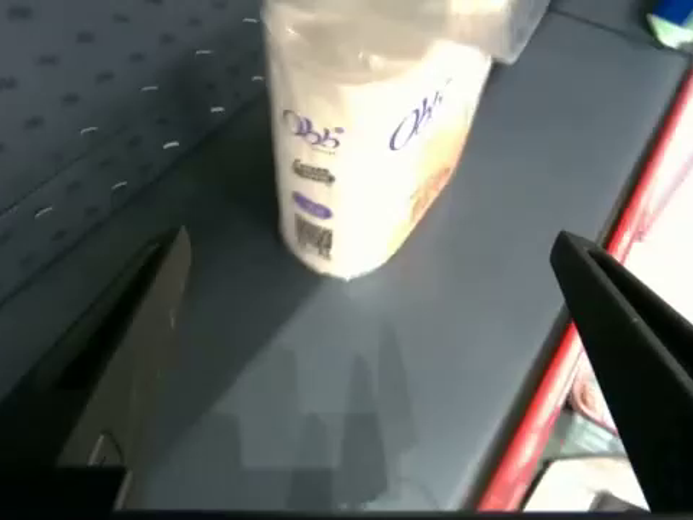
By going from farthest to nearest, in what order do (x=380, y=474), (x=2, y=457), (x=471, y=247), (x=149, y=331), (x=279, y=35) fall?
(x=471, y=247)
(x=380, y=474)
(x=279, y=35)
(x=149, y=331)
(x=2, y=457)

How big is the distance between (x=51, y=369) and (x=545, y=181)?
13.06 inches

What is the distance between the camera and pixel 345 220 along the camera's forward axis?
248 millimetres

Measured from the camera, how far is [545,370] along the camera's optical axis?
0.927ft

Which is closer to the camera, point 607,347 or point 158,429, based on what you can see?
point 607,347

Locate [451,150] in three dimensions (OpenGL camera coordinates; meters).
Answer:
(0.065, 0.068, -0.298)

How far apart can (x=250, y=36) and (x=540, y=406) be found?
1.075 feet

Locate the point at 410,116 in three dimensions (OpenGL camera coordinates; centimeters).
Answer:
(2.7, 6.2, -20.5)

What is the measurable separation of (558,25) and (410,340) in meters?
0.355

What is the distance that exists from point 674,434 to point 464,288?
219 mm

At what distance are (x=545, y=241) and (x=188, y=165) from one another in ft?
0.865

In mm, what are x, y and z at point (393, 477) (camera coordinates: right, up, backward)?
(24, -111, -243)

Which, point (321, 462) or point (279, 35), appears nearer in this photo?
point (279, 35)

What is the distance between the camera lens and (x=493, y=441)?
253 millimetres

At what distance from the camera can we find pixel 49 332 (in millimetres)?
294

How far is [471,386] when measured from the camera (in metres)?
0.266

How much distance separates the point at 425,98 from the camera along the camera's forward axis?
206 millimetres

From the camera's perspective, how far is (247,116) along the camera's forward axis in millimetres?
390

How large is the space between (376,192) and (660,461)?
0.559 feet

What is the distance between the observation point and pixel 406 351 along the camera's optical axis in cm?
27.9

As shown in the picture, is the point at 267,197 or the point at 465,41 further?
the point at 267,197

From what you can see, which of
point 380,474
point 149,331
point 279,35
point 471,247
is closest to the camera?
point 149,331

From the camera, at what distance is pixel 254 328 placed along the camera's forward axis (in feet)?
0.961
